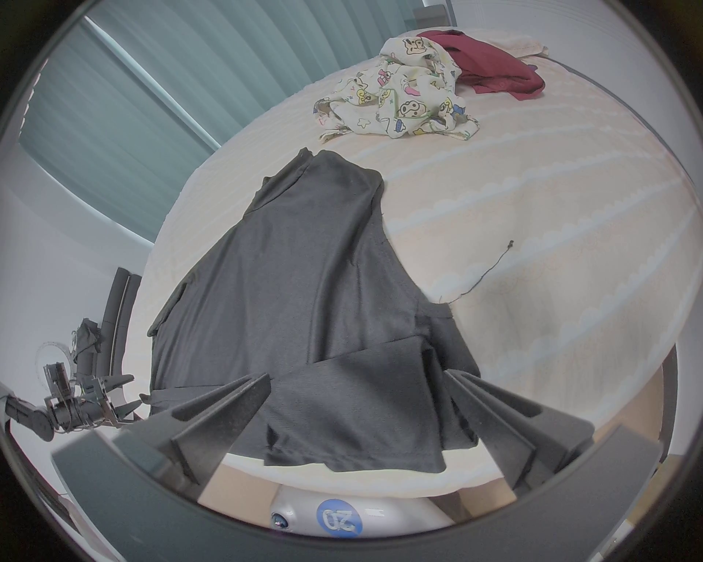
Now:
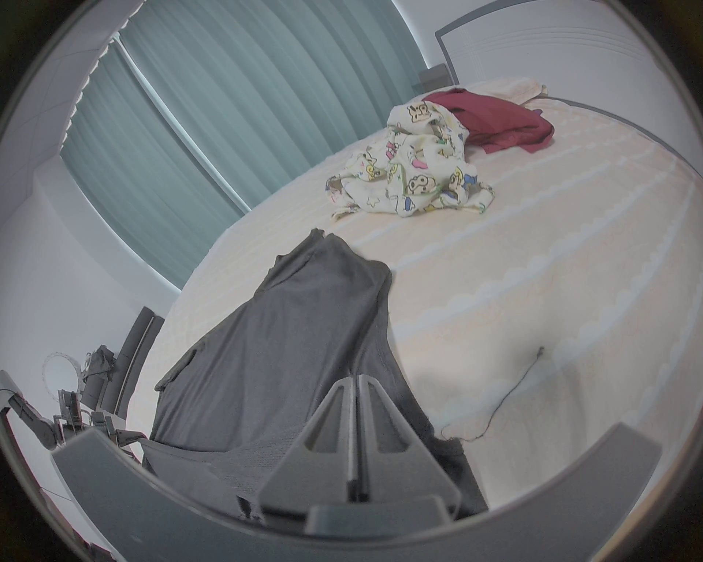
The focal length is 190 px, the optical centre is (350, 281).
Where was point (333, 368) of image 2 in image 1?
[333, 263]
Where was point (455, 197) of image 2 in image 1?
[443, 123]
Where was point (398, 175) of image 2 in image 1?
[390, 99]
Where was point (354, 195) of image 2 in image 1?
[344, 118]
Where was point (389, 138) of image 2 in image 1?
[381, 67]
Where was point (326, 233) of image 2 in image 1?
[316, 151]
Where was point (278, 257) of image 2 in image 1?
[265, 179]
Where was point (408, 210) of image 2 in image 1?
[398, 131]
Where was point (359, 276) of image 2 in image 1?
[354, 183]
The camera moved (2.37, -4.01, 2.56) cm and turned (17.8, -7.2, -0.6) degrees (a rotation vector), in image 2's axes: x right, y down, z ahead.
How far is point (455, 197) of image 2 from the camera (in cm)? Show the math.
Same point in image 1: (443, 123)
Lens distortion: too large to triangulate
Depth ~ 21.0 cm
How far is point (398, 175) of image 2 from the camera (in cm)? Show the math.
Same point in image 1: (390, 99)
Lens distortion: too large to triangulate
Depth ~ 24.6 cm
